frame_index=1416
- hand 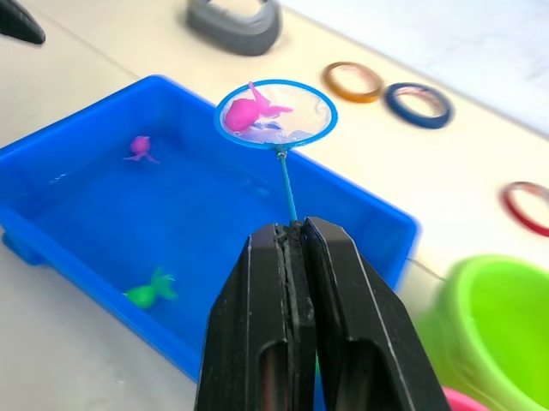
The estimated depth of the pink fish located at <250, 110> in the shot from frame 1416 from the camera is 217 millimeters.
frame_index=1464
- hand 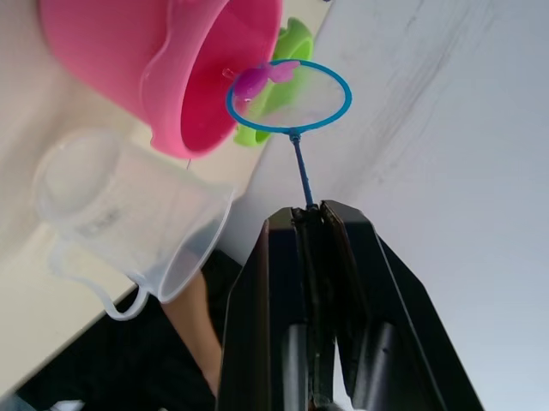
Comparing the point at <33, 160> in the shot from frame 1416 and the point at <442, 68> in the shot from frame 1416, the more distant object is the point at <442, 68> in the shot from frame 1416.
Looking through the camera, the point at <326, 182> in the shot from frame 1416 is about 281 millimeters away.
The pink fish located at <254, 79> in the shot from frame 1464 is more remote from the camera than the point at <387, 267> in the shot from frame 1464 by 165 millimeters.
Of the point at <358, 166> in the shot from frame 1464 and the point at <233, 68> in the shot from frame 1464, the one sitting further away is the point at <358, 166> in the shot from frame 1464.
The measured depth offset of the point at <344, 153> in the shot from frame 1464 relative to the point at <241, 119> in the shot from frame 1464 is 543 millimeters.
